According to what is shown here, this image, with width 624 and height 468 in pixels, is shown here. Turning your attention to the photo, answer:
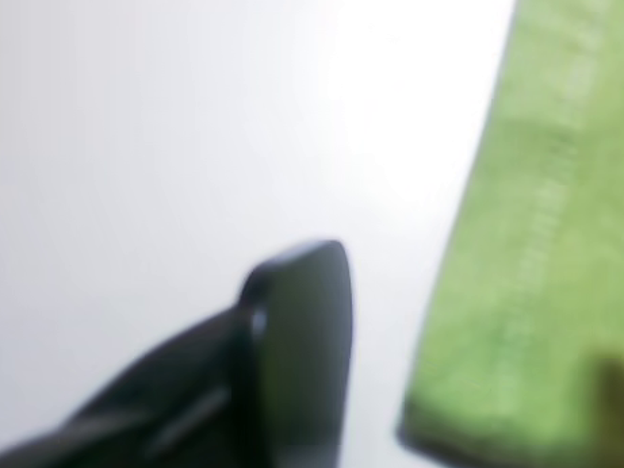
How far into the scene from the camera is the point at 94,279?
15.2 centimetres

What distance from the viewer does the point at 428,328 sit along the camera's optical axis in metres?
0.141

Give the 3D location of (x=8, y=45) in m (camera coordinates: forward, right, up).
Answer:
(0.163, -0.054, 0.034)

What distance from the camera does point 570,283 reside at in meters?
0.140

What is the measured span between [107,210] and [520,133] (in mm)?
81

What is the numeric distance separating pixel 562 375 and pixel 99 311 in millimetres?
88

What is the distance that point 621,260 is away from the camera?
0.461ft

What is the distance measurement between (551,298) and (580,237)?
0.047ft

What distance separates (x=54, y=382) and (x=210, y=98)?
0.200ft

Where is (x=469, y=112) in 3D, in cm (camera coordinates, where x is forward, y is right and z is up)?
(15.2, 3.2, 2.5)

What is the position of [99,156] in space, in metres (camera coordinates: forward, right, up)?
(0.158, -0.038, 0.014)

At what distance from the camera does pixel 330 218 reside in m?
0.151

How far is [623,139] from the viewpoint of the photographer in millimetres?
148

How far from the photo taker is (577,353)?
0.135m

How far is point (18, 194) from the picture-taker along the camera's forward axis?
157mm

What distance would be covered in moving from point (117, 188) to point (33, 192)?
15 millimetres

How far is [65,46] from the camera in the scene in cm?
16.3

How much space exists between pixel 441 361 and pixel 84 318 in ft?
0.218
